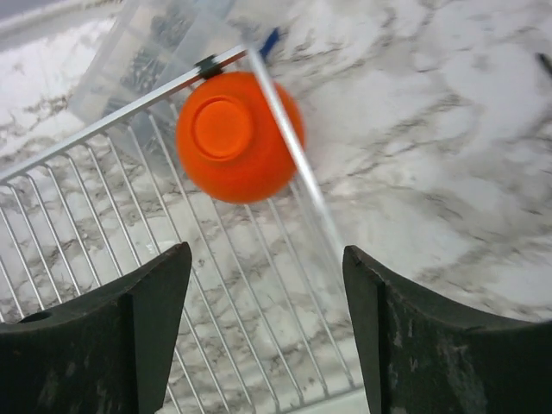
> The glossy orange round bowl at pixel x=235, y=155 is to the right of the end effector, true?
No.
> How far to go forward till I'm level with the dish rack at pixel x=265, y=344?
Still 0.039 m.
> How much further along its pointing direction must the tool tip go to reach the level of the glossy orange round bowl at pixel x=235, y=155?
0.104 m along the approach axis.
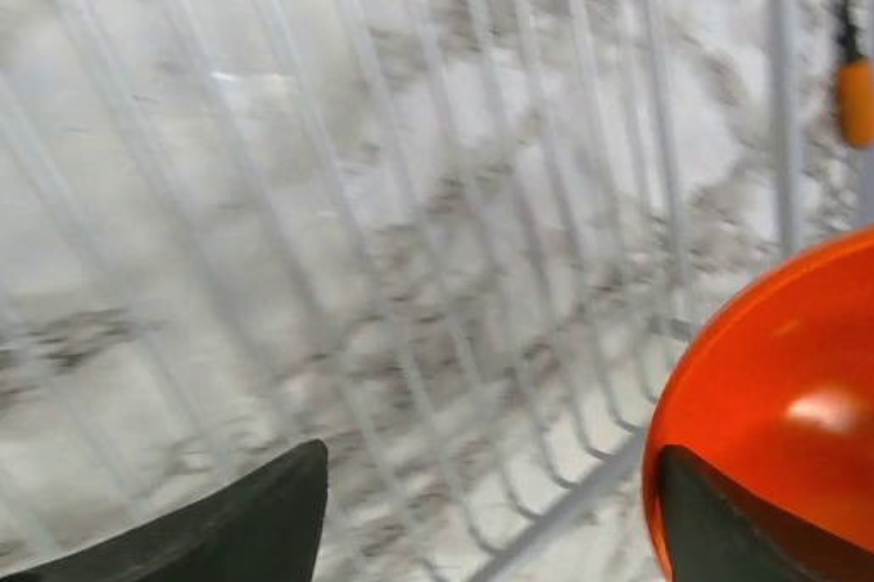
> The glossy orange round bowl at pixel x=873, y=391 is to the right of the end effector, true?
Yes.
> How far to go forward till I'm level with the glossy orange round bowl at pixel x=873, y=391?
Still 0.022 m.
